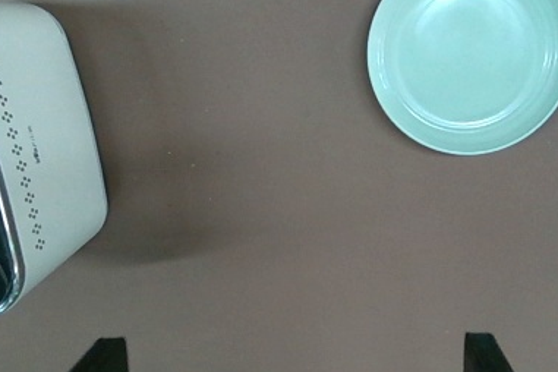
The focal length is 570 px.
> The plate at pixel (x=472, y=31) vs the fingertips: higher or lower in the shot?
higher
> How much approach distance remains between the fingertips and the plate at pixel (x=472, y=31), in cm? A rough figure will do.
40 cm
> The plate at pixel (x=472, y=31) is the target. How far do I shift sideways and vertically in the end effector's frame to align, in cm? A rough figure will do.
14 cm to the right, 13 cm up
